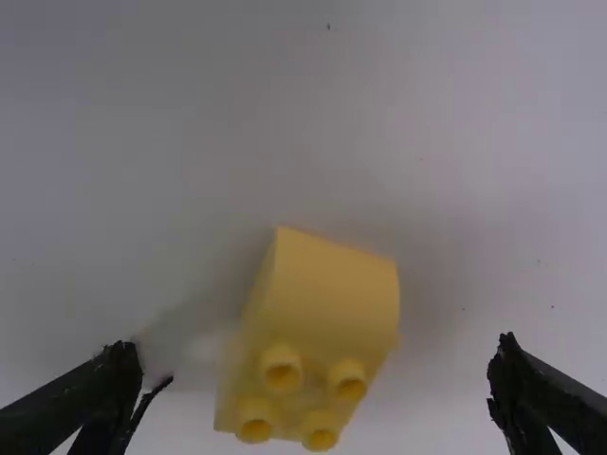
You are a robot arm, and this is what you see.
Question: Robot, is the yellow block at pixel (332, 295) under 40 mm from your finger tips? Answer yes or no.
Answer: yes

